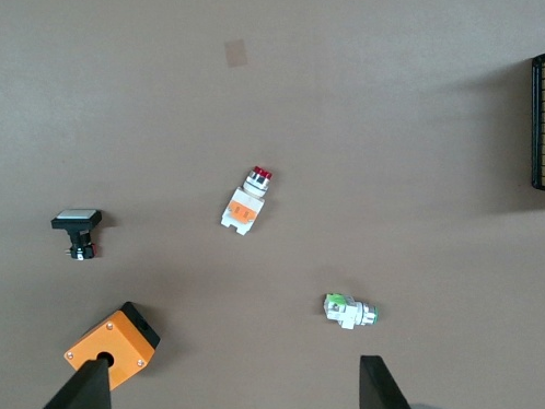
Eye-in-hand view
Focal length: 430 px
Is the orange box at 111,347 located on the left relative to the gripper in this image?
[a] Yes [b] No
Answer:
[a] Yes
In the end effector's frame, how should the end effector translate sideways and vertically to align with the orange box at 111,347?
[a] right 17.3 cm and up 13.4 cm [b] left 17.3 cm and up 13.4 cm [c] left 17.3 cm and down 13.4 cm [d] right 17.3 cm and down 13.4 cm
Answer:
[c] left 17.3 cm and down 13.4 cm
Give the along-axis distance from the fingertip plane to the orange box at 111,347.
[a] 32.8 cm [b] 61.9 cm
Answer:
[a] 32.8 cm
